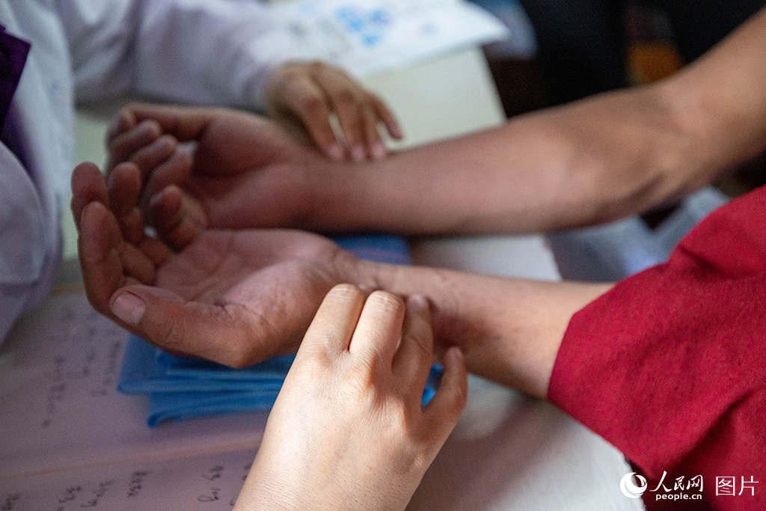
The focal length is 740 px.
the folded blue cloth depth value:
453mm.
